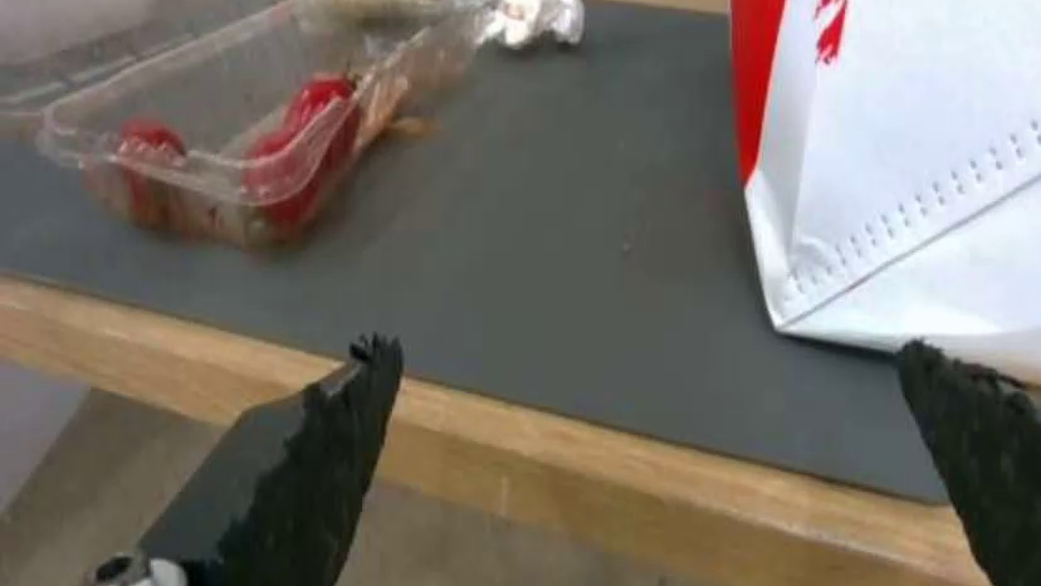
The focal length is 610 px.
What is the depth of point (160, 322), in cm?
20.7
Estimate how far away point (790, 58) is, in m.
0.186
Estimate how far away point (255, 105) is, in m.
0.314
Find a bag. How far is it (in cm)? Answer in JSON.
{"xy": [969, 86], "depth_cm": 16.1}
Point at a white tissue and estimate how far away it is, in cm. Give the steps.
Pixel: (542, 4)
Edge pixels: (501, 7), (582, 7)
Size in the image = 582 - 501 = 81 px
Real size ≈ 5.2 cm
Depth = focal length × real size / size in the image = 610 × 5.2 / 81 = 39.2 cm
